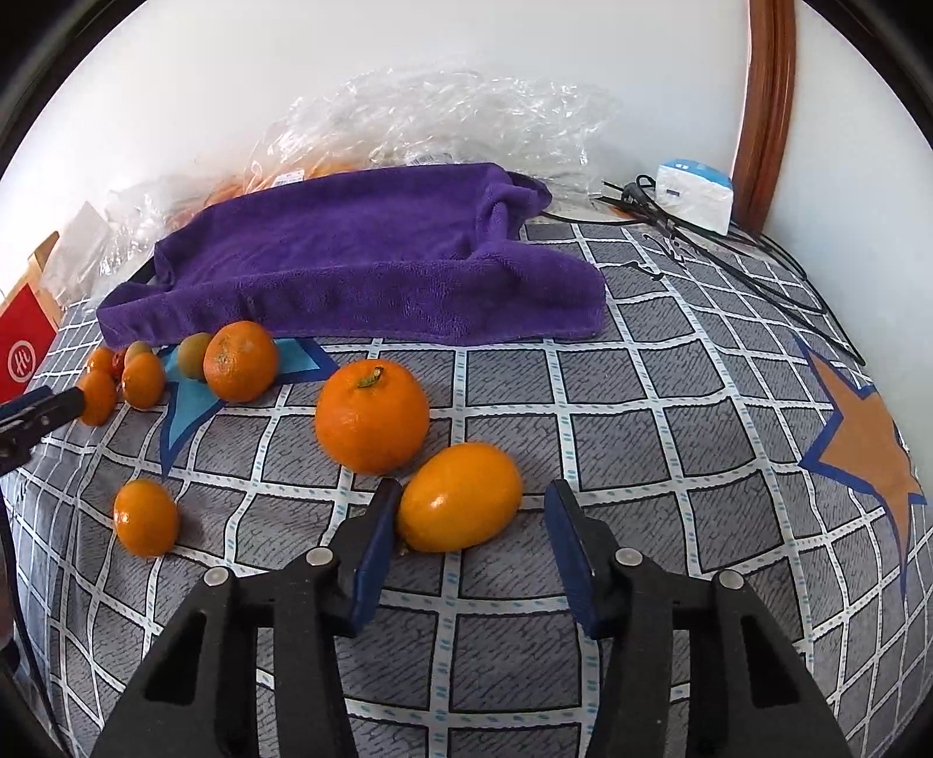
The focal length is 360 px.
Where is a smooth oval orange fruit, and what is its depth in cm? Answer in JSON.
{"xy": [461, 498], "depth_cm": 10.0}
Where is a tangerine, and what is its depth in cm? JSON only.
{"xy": [371, 417], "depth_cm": 11.0}
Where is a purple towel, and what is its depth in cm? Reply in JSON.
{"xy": [325, 235], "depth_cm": 25.6}
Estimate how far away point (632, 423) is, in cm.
13.7
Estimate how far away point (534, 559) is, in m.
0.107
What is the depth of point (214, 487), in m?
0.121
